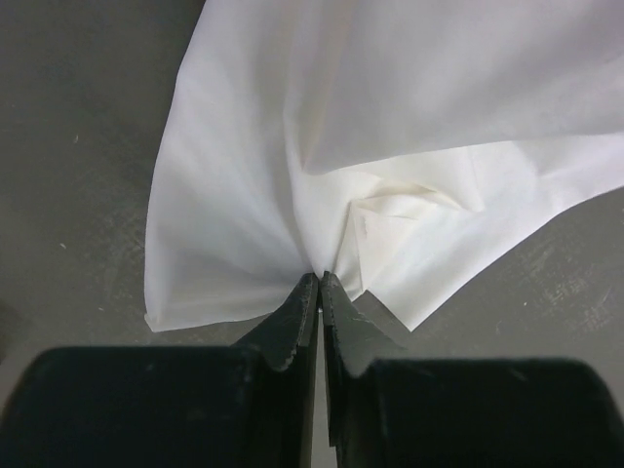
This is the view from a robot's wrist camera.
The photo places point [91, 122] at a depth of 5 inches.
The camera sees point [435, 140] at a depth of 5 inches.
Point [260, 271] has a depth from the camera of 6 inches.
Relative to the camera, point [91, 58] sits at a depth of 5 inches.
